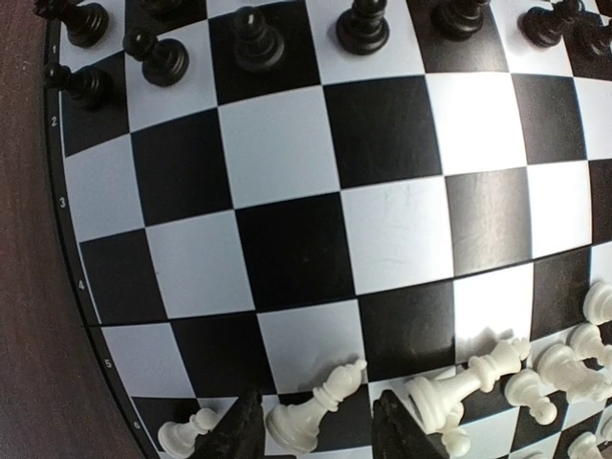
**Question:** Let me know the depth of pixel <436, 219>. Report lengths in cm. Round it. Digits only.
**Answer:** 9

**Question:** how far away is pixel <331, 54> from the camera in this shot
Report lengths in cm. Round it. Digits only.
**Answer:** 8

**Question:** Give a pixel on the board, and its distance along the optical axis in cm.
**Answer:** <288, 153>, 9 centimeters

